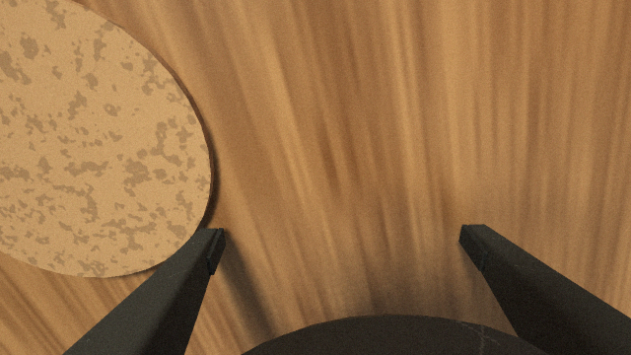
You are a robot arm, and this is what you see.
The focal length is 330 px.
Weighing the spot at pixel (15, 264) against the coaster @ (94, 144) for camera distance, the nearer is the coaster @ (94, 144).
The z-distance from the camera to the spot at pixel (62, 43) is 8.8 cm.
In this image, the depth of the spot at pixel (248, 32) is roughly 9.1 cm.
From the viewpoint of this photo, the spot at pixel (110, 174) is 10.3 cm away.
